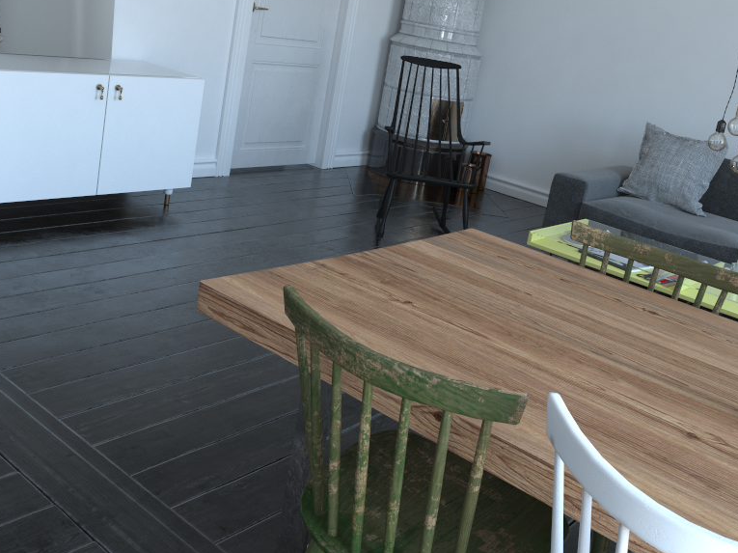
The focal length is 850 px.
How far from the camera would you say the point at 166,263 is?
386 cm

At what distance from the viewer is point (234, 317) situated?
5.41ft

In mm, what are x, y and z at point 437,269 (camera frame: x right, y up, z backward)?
(165, 18, -2057)

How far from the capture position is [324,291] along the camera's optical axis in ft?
5.82

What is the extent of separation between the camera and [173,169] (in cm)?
460

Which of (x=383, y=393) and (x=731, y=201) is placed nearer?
(x=383, y=393)

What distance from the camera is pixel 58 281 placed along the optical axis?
3.46 m

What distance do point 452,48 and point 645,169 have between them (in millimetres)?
1748

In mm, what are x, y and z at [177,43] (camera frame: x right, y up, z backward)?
(-1155, 1397, -4997)

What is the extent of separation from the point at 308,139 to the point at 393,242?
1.77 metres

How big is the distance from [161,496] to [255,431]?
428 mm

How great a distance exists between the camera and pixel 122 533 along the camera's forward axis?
2093mm

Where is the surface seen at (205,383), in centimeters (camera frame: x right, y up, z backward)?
(-54, -35, -286)

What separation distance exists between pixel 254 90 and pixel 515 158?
2.13 metres

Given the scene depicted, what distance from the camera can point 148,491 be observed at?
226 centimetres

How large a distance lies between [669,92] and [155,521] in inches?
187

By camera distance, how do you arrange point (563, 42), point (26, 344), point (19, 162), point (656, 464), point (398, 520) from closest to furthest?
point (656, 464), point (398, 520), point (26, 344), point (19, 162), point (563, 42)

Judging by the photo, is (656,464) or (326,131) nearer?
(656,464)

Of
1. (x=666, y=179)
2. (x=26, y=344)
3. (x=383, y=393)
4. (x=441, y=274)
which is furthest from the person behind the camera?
(x=666, y=179)

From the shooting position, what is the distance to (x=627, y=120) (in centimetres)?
592

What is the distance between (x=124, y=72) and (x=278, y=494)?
23.5 feet

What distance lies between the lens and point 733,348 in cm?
187

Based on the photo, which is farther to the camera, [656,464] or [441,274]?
[441,274]
